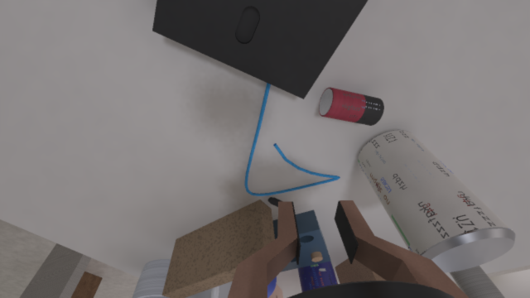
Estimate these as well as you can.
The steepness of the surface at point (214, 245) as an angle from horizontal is 90 degrees.
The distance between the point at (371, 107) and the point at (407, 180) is 0.070 metres.
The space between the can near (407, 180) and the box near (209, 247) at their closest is 0.133 metres.
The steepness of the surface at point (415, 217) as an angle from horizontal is 90 degrees.
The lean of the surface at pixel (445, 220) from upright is 0 degrees.
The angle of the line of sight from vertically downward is 40 degrees.
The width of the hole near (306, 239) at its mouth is 0.021 metres.
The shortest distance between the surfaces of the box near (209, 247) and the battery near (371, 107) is 0.149 metres.
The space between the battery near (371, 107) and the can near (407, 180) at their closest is 0.033 metres.
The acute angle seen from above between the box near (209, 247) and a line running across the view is 33 degrees.
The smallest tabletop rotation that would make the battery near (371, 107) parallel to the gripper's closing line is 15 degrees.
